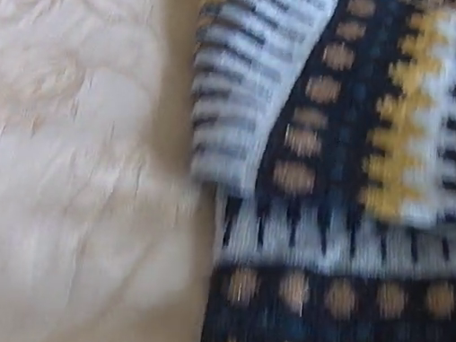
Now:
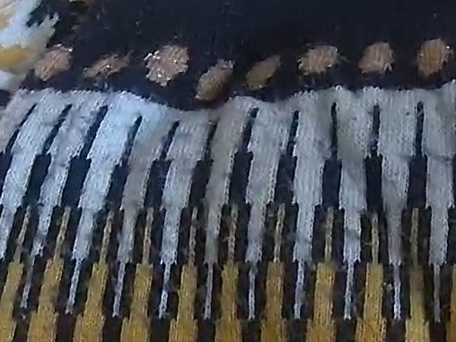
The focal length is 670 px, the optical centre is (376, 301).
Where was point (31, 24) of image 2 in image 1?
out of view
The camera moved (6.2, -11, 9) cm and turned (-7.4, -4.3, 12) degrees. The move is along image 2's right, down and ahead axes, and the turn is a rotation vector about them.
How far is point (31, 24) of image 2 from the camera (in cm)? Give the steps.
In image 1: out of view, so can't triangulate
Estimated depth ≈ 17.8 cm
